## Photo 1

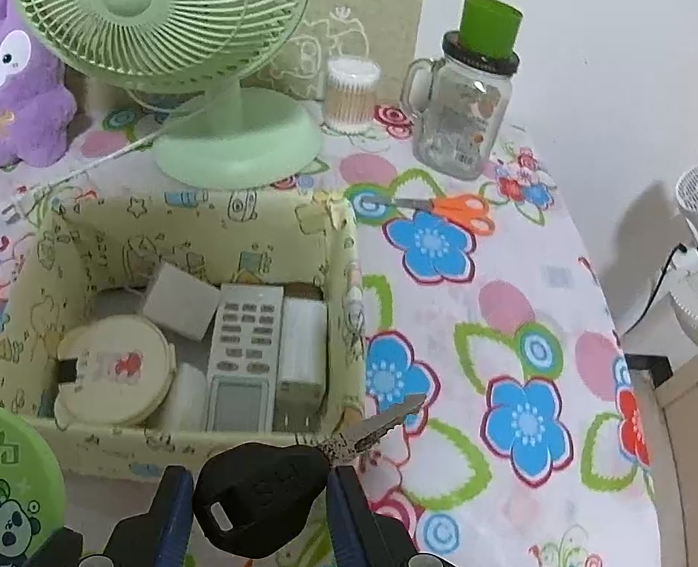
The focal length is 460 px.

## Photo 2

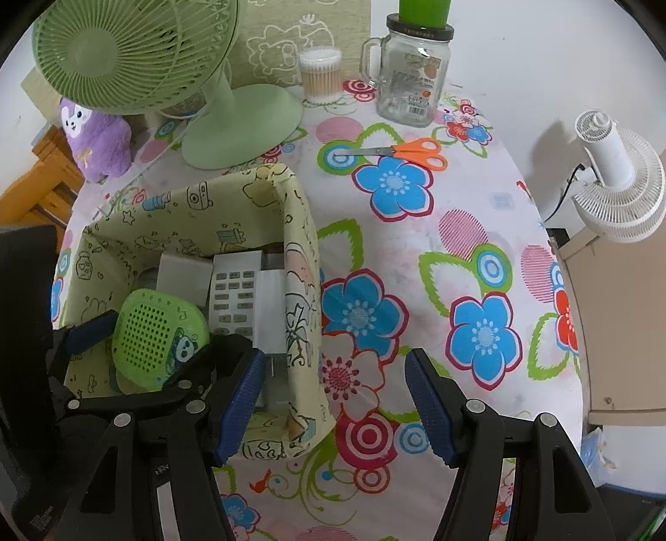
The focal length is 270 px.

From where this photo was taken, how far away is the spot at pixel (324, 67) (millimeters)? About 263 mm from the camera.
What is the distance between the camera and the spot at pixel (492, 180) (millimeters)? Roughly 260 mm from the viewpoint.
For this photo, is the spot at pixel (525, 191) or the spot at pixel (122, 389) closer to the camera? Closer: the spot at pixel (122, 389)
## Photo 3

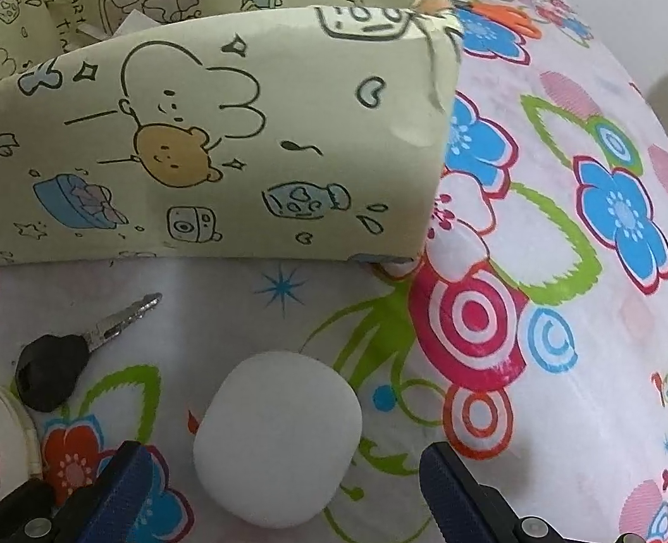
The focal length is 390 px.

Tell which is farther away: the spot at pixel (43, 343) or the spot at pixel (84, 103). The spot at pixel (43, 343) is deeper.
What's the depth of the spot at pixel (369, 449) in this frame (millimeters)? 121 mm or so.
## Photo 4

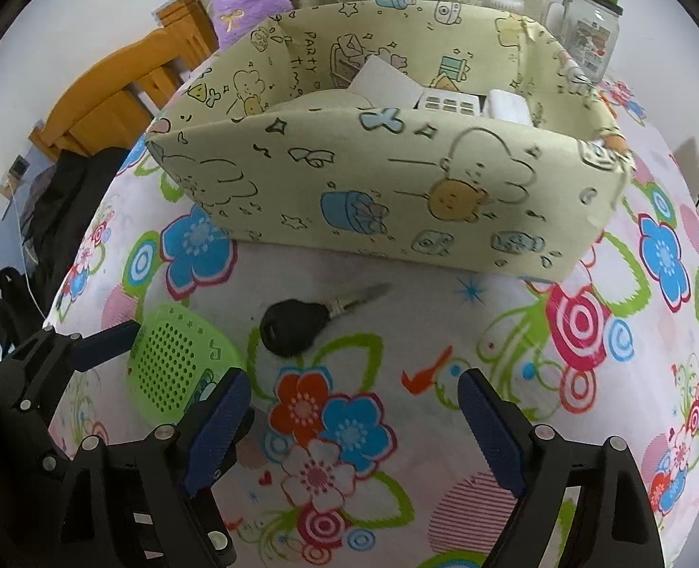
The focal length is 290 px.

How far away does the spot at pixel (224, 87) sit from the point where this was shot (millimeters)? I'd say 126 mm.
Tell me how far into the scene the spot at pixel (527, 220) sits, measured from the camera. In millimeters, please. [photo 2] Maybe 240 mm.
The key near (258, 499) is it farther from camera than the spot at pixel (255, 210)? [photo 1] No.
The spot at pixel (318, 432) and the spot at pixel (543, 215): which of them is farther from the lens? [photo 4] I think the spot at pixel (318, 432).
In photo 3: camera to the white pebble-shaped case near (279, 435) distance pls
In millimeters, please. Maybe 107 mm.
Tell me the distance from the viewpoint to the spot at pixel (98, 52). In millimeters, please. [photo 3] 59 mm or so.
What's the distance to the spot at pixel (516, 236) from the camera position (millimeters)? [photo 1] Somewhere near 424 mm.
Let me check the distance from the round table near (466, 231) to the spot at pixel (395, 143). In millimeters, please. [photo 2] It comes to 133 mm.
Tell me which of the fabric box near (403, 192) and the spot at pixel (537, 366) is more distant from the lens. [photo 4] The spot at pixel (537, 366) sits farther back.
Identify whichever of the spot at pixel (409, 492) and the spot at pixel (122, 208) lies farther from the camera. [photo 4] The spot at pixel (122, 208) is further away.
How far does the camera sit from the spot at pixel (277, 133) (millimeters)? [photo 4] Looks like 82 mm.
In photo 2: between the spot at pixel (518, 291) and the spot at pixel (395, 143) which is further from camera I think the spot at pixel (395, 143).
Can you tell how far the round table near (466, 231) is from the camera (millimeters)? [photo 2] Somewhere near 237 mm.
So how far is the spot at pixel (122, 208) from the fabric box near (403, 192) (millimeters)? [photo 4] 302 mm or so.
